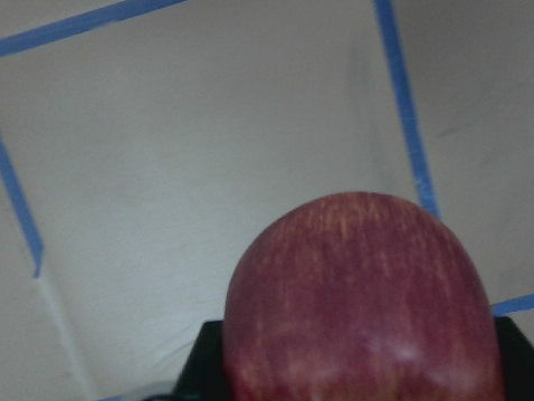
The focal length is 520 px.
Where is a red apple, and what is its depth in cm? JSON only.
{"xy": [360, 316], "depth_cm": 11.4}
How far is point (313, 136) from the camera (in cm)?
30.4
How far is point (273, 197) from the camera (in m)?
0.313
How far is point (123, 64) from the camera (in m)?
0.296
